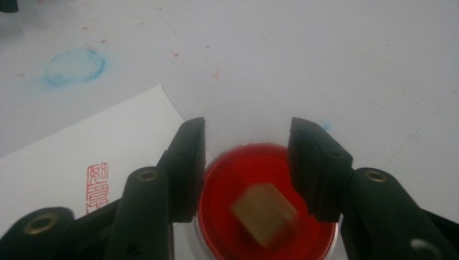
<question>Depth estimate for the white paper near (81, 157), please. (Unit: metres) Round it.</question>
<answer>approx. 0.16 m</answer>
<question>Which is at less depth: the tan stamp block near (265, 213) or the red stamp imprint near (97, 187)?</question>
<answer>the tan stamp block</answer>
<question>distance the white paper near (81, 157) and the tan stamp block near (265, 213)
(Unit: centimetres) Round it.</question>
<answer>approx. 12 cm</answer>
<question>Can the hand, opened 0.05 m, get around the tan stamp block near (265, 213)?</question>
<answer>yes</answer>
